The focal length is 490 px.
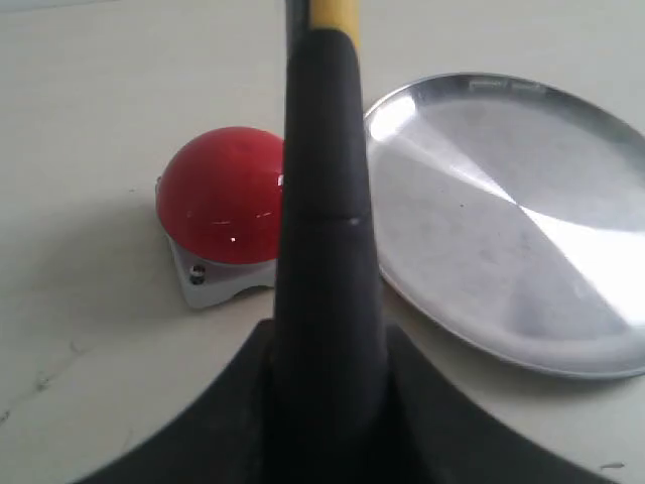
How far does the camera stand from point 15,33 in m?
0.426

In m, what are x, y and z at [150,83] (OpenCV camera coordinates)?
(-0.139, -0.112, 0.408)

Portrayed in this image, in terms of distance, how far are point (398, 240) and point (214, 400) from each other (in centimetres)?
26.4

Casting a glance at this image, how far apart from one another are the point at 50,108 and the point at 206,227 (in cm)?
20.5

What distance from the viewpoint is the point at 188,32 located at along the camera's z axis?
45.5 centimetres

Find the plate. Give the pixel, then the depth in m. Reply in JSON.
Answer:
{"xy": [514, 216], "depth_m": 0.356}

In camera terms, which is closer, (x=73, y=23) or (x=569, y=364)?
(x=569, y=364)

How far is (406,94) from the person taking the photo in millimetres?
413

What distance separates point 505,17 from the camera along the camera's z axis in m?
0.526

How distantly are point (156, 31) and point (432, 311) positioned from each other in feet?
1.132

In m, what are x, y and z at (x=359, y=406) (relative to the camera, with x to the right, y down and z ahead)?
(0.006, 0.029, 0.076)

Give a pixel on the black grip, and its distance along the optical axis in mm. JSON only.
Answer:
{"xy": [329, 252], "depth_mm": 88}

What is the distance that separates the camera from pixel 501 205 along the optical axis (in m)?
0.361

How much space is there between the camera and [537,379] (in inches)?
11.28

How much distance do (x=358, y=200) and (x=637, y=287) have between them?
0.308m

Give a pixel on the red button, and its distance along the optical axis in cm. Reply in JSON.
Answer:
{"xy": [223, 193], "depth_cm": 25.9}

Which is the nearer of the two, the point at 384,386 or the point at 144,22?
the point at 384,386

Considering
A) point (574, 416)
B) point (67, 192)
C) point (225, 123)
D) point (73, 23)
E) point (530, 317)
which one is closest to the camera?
point (574, 416)

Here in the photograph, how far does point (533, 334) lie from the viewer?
0.977ft

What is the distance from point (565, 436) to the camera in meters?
0.269
